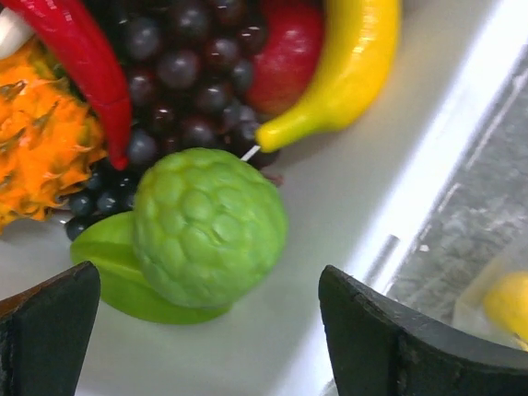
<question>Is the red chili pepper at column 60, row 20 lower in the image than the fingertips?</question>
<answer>no</answer>
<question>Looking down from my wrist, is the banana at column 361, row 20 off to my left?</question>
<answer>no</answer>
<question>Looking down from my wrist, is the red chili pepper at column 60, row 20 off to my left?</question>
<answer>yes</answer>
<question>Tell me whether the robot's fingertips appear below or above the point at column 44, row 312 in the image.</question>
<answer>above</answer>
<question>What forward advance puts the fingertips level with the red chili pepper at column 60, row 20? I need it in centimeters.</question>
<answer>7.4 centimeters</answer>
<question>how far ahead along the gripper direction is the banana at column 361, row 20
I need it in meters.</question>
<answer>0.116 meters</answer>
